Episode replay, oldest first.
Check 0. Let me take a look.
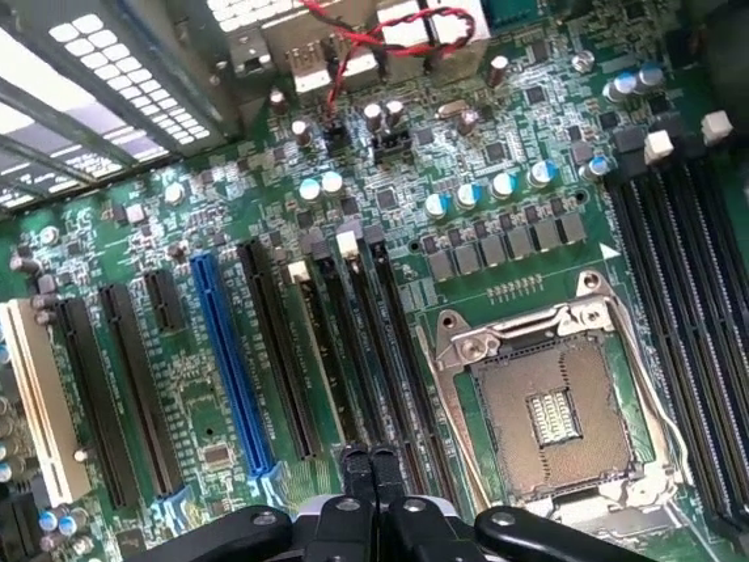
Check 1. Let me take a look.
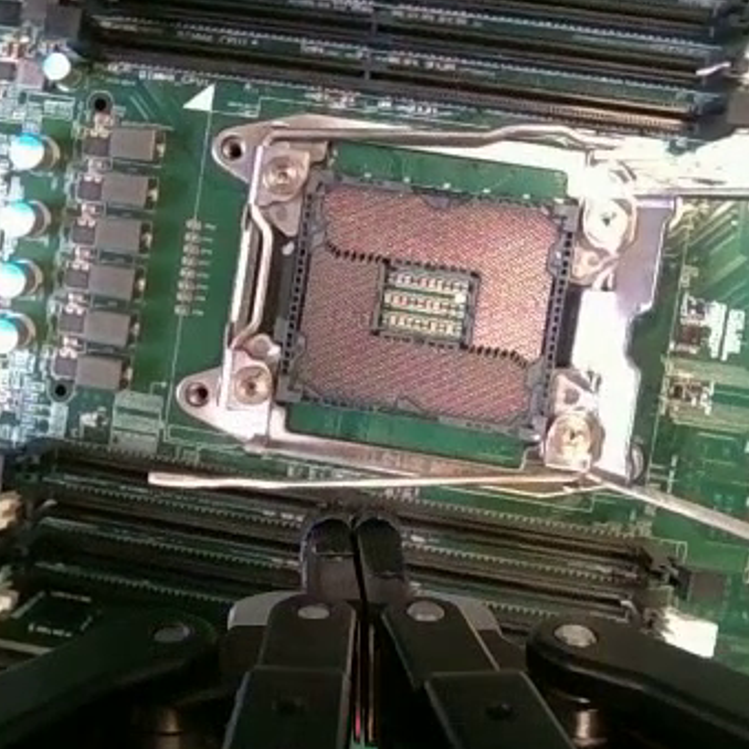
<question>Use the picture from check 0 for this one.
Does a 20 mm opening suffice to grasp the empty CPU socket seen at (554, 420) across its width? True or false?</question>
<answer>false</answer>
